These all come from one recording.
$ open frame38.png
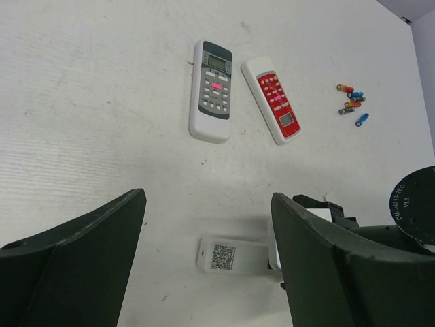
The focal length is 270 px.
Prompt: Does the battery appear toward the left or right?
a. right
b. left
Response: a.

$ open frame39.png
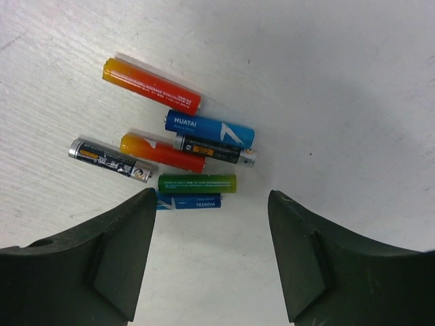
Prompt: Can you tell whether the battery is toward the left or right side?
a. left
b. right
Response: a.

